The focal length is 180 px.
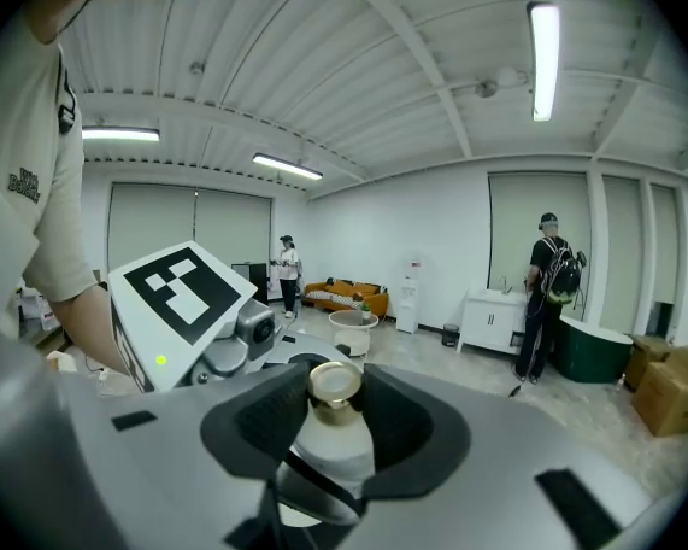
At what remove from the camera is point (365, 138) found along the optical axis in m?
2.363

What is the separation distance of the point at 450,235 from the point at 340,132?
231.7cm

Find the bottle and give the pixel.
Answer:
(336, 438)

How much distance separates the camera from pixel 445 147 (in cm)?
237.6

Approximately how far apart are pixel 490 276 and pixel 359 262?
2518 millimetres

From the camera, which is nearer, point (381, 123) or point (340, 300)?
point (381, 123)

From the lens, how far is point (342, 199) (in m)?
4.176

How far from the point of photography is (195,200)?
3.085 m

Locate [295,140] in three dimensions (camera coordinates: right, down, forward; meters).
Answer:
(-0.696, -2.001, 2.286)

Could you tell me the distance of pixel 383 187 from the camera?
3450 millimetres

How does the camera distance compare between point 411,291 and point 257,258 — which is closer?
point 411,291

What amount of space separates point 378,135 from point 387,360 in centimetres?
312.0

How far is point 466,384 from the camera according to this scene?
61.37 inches

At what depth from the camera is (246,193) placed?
3756 mm

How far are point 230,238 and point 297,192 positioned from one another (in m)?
2.160

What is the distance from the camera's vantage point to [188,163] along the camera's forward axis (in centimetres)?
248.9

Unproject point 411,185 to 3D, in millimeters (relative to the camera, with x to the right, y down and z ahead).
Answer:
(1252, -1652, 3066)

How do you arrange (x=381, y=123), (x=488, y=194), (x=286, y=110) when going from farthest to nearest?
(x=488, y=194) > (x=381, y=123) > (x=286, y=110)
